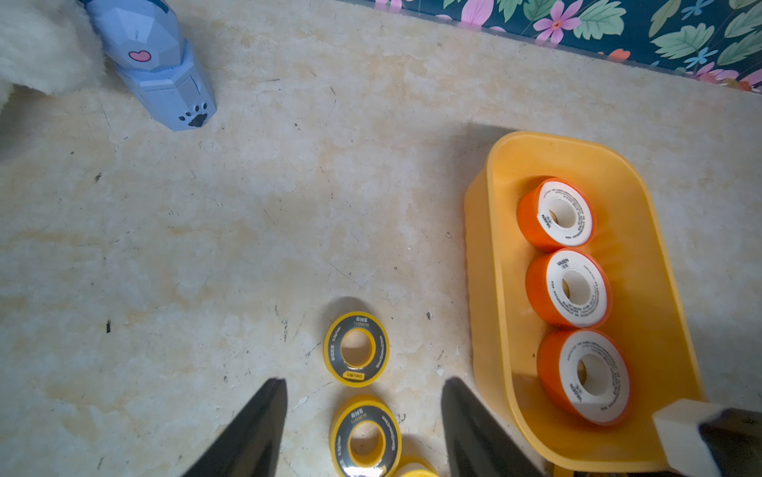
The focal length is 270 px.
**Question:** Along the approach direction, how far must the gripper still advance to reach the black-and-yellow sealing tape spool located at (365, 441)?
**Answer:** That'd be 6.0 centimetres.

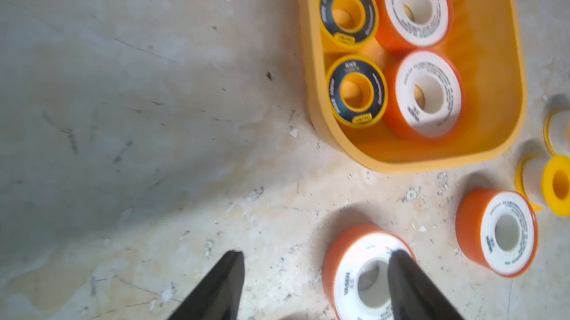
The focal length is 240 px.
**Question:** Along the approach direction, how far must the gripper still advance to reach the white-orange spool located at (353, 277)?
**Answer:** That'd be 4.4 centimetres.

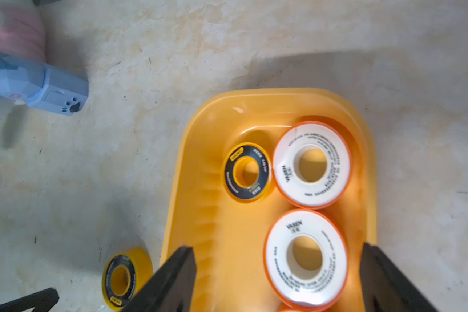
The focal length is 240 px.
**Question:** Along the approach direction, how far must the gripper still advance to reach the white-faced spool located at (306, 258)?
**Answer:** That'd be 8.2 centimetres.

